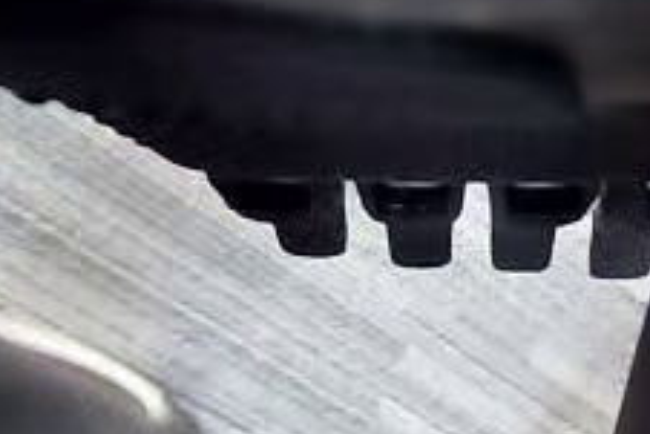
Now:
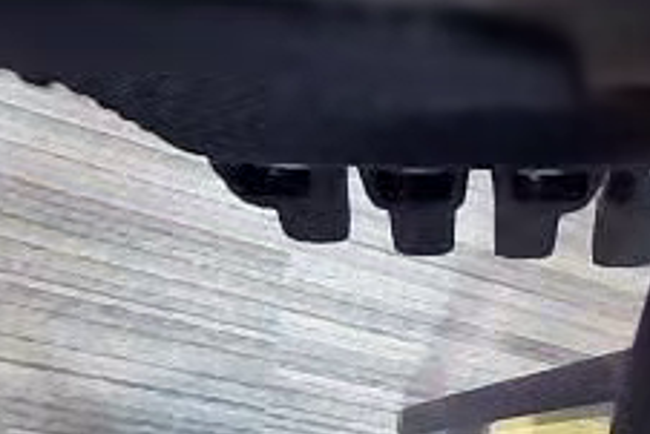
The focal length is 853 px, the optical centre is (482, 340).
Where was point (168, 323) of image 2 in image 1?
[283, 378]
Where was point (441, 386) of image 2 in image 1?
out of view
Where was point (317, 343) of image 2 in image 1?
out of view
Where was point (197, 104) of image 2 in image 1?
on the gripper
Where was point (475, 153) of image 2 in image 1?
on the gripper
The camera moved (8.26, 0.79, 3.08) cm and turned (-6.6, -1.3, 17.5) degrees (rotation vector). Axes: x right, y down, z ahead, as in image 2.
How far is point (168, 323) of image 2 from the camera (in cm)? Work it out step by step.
In image 1: (283, 378)
Lens distortion: small
Corrected for the turn = (283, 378) rotated by (6.6, 1.3, -17.5) degrees = (309, 336)
Disparity in x = 309 - 168 = 141 px
Pixels from centre = 309 - 482 = -173 px
Depth = (focal length * move right - pixels from centre * move ahead) / disparity = (853 * 8.26 - (-173) * 3.08) / 141 = (7045.78 - (-532.84)) / 141 = 7578.62 / 141 = 53.7 cm
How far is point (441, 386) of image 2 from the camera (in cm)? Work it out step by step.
In image 1: out of view, so can't triangulate
Depth by eye ~ 61.6 cm
